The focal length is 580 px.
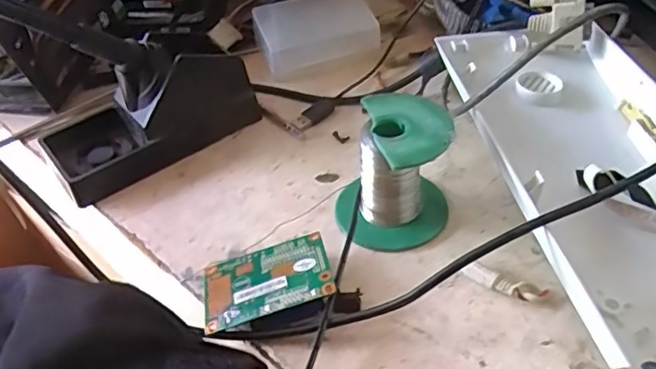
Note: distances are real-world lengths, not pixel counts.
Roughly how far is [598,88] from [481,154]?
85mm

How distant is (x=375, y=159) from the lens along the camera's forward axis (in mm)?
330

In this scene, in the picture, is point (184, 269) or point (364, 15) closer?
point (184, 269)

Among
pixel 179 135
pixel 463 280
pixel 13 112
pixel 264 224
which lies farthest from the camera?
pixel 13 112

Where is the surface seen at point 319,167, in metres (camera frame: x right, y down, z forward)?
(-0.006, -0.012, 0.405)

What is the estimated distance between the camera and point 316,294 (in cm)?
30.3

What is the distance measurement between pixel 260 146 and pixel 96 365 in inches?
10.40

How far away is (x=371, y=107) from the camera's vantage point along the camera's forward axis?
0.345 metres

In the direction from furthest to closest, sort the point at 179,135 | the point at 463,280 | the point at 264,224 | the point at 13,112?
1. the point at 13,112
2. the point at 179,135
3. the point at 264,224
4. the point at 463,280

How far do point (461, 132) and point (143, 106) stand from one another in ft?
0.739

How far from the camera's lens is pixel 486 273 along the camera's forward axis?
0.316 metres

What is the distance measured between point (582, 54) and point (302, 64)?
0.707ft

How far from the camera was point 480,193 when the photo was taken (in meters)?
0.371

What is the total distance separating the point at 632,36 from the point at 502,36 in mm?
144

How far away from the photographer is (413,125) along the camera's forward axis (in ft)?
1.073

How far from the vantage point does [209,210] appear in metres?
0.384

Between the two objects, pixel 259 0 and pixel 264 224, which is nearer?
pixel 264 224

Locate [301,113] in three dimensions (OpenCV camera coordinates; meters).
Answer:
(-0.020, -0.055, 0.448)

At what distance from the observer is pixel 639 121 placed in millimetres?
351

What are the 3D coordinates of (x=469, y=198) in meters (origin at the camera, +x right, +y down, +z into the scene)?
(0.089, 0.009, 0.368)

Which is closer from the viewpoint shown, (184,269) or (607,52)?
(184,269)

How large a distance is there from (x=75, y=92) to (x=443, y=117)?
32.6cm

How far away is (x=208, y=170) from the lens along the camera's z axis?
417 millimetres
